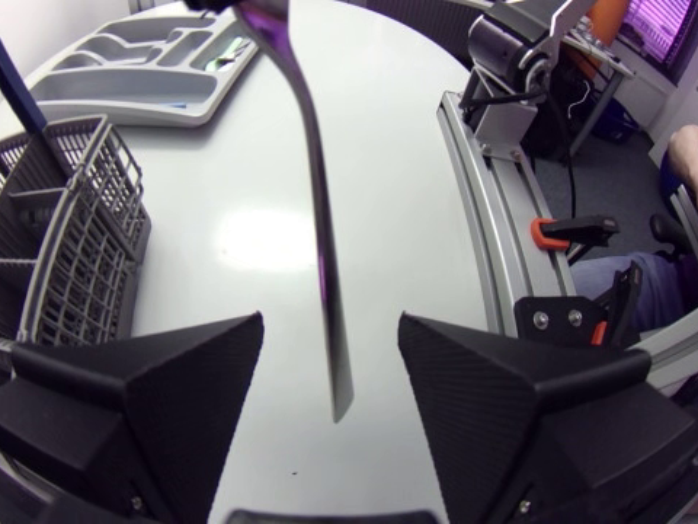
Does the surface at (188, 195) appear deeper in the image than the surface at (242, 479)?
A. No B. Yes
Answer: B.
